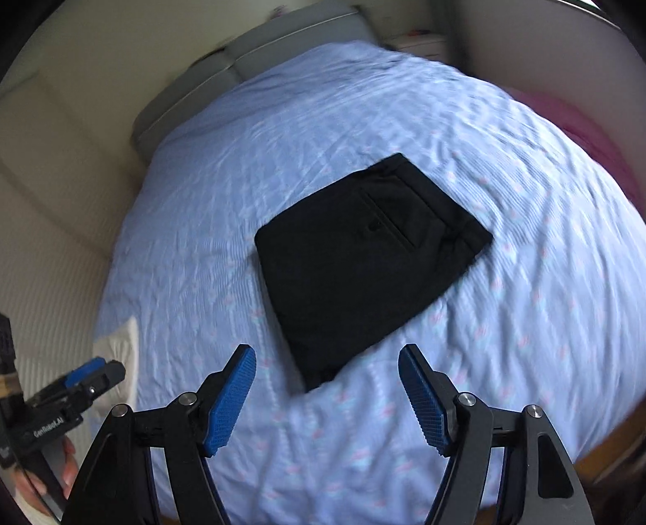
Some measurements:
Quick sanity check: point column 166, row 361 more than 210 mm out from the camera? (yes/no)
Yes
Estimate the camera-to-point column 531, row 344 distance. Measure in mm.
227 mm
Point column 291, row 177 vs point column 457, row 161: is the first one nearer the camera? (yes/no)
No
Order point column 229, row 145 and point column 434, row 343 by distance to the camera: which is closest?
Point column 434, row 343
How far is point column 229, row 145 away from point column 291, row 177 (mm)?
449 mm
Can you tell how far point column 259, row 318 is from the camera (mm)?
397 mm
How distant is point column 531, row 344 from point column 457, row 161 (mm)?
343 mm
